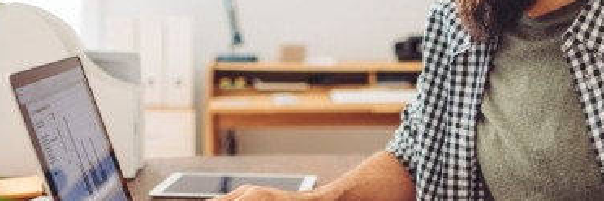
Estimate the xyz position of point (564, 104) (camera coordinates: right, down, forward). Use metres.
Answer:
(0.38, 0.01, 1.06)

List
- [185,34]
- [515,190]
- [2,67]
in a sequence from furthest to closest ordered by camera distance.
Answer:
1. [185,34]
2. [2,67]
3. [515,190]

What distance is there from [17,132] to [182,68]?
173 cm

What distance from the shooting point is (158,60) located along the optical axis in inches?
124

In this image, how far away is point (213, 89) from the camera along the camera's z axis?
316cm

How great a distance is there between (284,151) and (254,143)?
0.16 m

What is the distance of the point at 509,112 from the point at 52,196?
2.33 feet

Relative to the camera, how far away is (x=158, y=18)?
123 inches

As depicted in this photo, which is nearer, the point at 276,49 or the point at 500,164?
the point at 500,164

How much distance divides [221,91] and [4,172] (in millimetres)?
1828

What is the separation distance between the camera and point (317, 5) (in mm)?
3593

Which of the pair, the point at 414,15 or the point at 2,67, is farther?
the point at 414,15

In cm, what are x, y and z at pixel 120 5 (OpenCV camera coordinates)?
(-86, -45, 357)

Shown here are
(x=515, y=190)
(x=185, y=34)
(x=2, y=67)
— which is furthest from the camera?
(x=185, y=34)

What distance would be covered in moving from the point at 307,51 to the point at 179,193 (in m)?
2.40

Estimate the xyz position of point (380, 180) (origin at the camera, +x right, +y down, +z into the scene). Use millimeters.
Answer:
(125, 127, 1184)

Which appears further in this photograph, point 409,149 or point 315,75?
point 315,75

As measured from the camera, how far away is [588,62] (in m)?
1.01

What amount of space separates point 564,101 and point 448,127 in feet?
0.73

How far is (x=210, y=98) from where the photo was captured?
10.0ft

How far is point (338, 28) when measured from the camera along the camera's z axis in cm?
361

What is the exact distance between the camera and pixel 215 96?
10.5 ft

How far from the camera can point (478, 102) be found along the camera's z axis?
3.94ft
